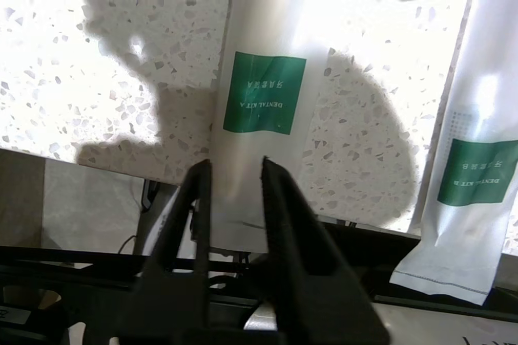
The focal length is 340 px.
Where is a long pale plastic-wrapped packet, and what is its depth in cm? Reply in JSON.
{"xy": [274, 49], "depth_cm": 12.3}
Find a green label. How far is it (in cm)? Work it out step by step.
Position in the image: (265, 80)
Edge pixels: (258, 130), (270, 56)
Apparent size = sqrt((270 - 258)^2 + (130 - 56)^2) = 75 px
Physical size: about 2.7 cm
Depth = focal length * physical size / apparent size = 340 * 2.7 / 75 = 12.2 cm
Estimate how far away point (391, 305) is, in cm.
24.4
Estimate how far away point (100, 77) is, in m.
0.127
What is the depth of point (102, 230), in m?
1.157
